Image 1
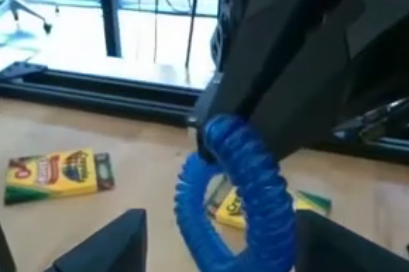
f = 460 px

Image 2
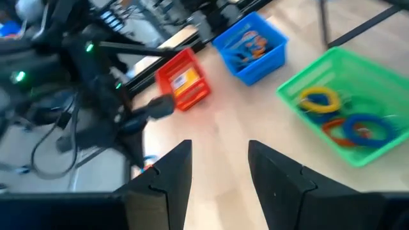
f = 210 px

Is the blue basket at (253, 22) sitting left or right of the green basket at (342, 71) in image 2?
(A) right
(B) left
(B) left

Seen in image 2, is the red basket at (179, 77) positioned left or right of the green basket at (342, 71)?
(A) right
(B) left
(B) left

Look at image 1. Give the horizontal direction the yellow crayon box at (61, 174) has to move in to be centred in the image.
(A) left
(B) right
(B) right

